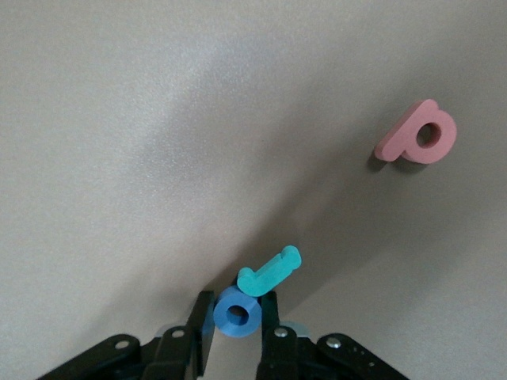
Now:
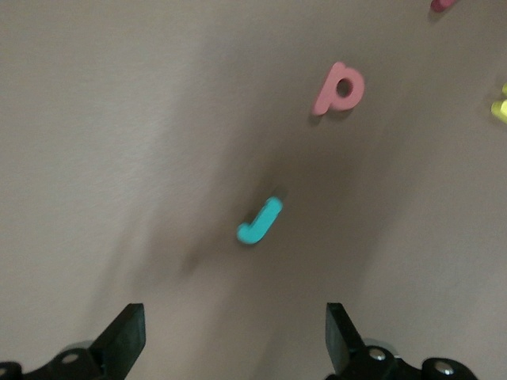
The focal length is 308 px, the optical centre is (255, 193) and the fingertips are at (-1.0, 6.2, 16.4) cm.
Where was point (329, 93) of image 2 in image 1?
[407, 137]
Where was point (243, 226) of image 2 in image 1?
[247, 271]
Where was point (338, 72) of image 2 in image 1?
[427, 113]
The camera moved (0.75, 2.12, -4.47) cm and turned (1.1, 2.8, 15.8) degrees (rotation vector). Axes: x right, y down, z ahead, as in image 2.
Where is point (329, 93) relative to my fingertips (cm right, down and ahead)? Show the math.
In image 1: (407, 137)
Lens distortion: small
Corrected for the turn = (407, 137) rotated by (-1.1, -2.8, -15.8) degrees = (369, 108)
Disparity in x = 369 - 329 = 40 px
Pixels from centre = 369 - 255 = 114 px
Depth = (focal length × move right - pixels from centre × move ahead) / disparity = (308 × 0.75 - 114 × (-4.47)) / 40 = (231 - (-509.58)) / 40 = 740.58 / 40 = 18.5 cm
Right of the camera = (x - centre x) × depth / focal length = (329 - 255) × 18.5 / 308 = 4.4 cm
Down from the camera = (y - centre y) × depth / focal length = (93 - 193) × 18.5 / 308 = -6.0 cm
From the fingertips = (right, down, depth) - fingertips = (4.4, -6.0, 18.5) - (-1.0, 6.2, 16.4) = (5.4, -12.2, 2.1) cm
Between the fingers? no
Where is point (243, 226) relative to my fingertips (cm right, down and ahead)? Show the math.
In image 1: (247, 271)
Lens distortion: small
Corrected for the turn = (247, 271) rotated by (-1.1, -2.8, -15.8) degrees = (255, 279)
Disparity in y = 279 - 226 = 53 px
Pixels from centre = 279 - 193 = 86 px
Depth = (focal length × move down - pixels from centre × move ahead) / disparity = (308 × 2.12 - 86 × (-4.47)) / 53 = (652.96 - (-384.42)) / 53 = 1037.38 / 53 = 19.6 cm
Right of the camera = (x - centre x) × depth / focal length = (243 - 255) × 19.6 / 308 = -0.8 cm
Down from the camera = (y - centre y) × depth / focal length = (226 - 193) × 19.6 / 308 = 2.1 cm
From the fingertips = (right, down, depth) - fingertips = (-0.8, 2.1, 19.6) - (-1.0, 6.2, 16.4) = (0.2, -4.1, 3.2) cm
Between the fingers? no
